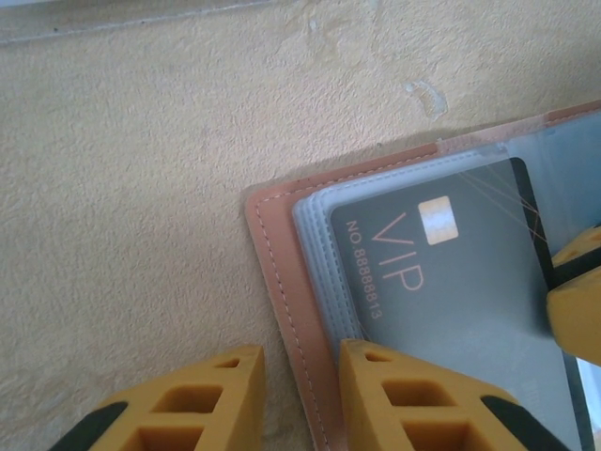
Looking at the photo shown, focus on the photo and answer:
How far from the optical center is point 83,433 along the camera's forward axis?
0.183 feet

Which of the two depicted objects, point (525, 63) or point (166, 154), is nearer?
point (166, 154)

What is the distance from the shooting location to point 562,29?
0.124 m

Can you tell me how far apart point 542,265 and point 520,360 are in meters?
0.028

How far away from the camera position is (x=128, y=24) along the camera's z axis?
92 millimetres

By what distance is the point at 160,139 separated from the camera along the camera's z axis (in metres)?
0.093

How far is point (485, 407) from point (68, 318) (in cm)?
9.1

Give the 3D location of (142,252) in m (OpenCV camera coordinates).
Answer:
(-0.039, 0.007, 0.092)

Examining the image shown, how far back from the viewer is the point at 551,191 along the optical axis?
11.7 centimetres

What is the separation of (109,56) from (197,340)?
0.247 feet

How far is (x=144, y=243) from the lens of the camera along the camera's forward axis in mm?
92

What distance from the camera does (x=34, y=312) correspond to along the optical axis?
0.086 meters

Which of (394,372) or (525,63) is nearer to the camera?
(394,372)

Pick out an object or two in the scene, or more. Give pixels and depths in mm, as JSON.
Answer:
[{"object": "holder", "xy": [283, 283], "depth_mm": 97}, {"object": "sleeves", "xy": [315, 214], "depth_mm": 95}, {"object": "grey card", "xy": [441, 272], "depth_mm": 98}, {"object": "table", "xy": [123, 188], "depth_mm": 91}]

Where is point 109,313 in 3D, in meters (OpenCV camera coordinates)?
(-0.046, 0.022, 0.089)

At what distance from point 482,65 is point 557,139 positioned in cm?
3.4

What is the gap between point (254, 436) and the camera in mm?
77

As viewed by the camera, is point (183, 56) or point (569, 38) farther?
point (569, 38)
